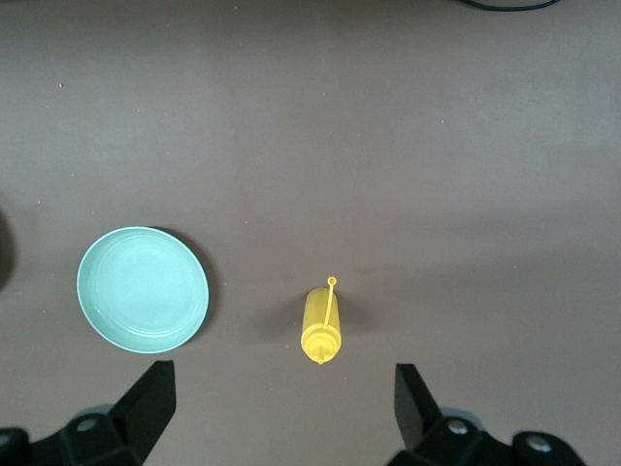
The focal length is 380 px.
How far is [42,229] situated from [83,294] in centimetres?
12.0

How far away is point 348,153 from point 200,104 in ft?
0.727

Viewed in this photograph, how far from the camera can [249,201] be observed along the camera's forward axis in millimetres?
553

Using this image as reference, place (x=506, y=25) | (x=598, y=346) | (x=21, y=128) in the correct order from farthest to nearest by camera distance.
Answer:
(x=598, y=346)
(x=21, y=128)
(x=506, y=25)

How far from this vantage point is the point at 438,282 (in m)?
0.569

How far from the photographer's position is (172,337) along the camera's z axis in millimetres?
580

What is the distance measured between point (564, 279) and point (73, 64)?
2.569 feet

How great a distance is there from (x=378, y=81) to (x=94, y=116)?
408 millimetres

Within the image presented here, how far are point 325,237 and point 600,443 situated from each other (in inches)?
22.53

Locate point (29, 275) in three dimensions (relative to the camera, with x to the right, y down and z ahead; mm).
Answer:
(-444, 64, 582)

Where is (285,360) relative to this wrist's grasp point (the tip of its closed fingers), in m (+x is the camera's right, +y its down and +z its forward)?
(-0.032, 0.142, 0.436)

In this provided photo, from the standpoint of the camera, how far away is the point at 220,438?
0.629 meters

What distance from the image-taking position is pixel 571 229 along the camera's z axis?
1.810ft

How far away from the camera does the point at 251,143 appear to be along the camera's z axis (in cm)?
53.8

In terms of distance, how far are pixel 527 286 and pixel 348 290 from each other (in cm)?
27.3

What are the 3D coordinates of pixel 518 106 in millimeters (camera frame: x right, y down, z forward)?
(288, -180, 522)

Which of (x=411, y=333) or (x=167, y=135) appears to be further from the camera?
(x=411, y=333)

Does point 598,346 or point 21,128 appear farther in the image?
point 598,346

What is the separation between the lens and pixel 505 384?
600 mm

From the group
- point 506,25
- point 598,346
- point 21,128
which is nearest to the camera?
point 506,25

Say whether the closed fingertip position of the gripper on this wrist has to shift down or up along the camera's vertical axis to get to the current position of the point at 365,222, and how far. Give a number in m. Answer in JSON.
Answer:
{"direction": "up", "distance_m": 0.077}

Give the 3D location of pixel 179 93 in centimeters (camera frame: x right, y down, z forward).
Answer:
(-18.9, -19.9, 52.7)

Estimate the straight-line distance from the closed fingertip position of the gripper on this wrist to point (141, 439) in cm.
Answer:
6.3

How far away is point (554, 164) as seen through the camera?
1.756ft

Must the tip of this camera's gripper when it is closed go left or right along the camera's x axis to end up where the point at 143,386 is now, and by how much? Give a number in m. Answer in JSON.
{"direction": "left", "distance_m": 0.047}

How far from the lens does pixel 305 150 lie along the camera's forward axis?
538mm

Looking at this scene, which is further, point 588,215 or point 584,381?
point 584,381
